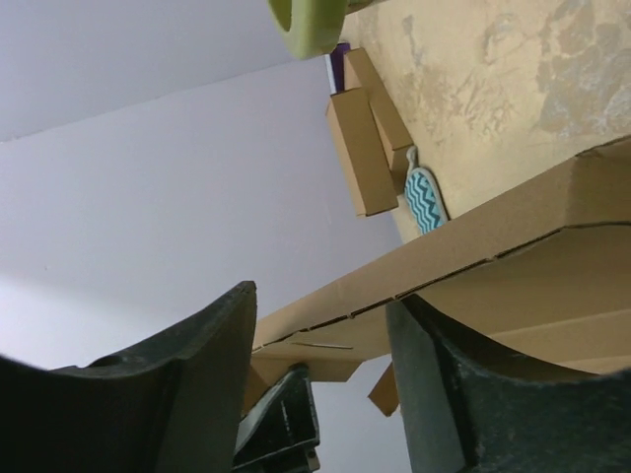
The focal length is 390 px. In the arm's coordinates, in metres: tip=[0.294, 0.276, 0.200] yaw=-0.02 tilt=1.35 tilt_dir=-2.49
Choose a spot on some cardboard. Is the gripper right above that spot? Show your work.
Cardboard: at (530, 268)
Spot straight below the gripper: (332, 285)
Offset right in the picture ≈ 0.010 m
Offset up in the picture ≈ 0.025 m
Picture right, in the arm's axes = (cos(yaw), sin(yaw)) = (cos(-0.02), sin(-0.02)) = (1.000, -0.020)
Picture up, in the arm's axes = (-sin(yaw), cos(yaw)) = (0.020, 1.000)
Move = offset right * picture right + offset up * picture up = 0.010 * (1.000, -0.020) + 0.025 * (0.020, 1.000) = (0.011, 0.025) m
Goal = tip + move = (0.294, 0.276) + (0.011, 0.025) = (0.305, 0.301) m
Length of the move = sqrt(0.011^2 + 0.025^2) = 0.027 m
Lined up (within 0.02 m)? 0.027 >= 0.02, so no
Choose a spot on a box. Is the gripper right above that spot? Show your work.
Box: at (349, 117)
Spot straight below the gripper: (332, 285)
Offset right in the picture ≈ -0.193 m (measured parallel to the ground, though from here the point appears right of the landing spot)
Offset up in the picture ≈ -0.393 m (measured parallel to the ground, though from here the point appears above the landing spot)
Picture right, in the arm's axes = (cos(yaw), sin(yaw)) = (cos(-0.02), sin(-0.02)) = (1.000, -0.020)
Picture up, in the arm's axes = (-sin(yaw), cos(yaw)) = (0.020, 1.000)
Move = offset right * picture right + offset up * picture up = -0.193 * (1.000, -0.020) + (-0.393) * (0.020, 1.000) = (-0.201, -0.389) m
Goal = tip + move = (0.294, 0.276) + (-0.201, -0.389) = (0.093, -0.113) m
Length of the move = sqrt((-0.201)^2 + (-0.389)^2) = 0.438 m
Lined up (within 0.02 m)? 0.438 >= 0.02, so no
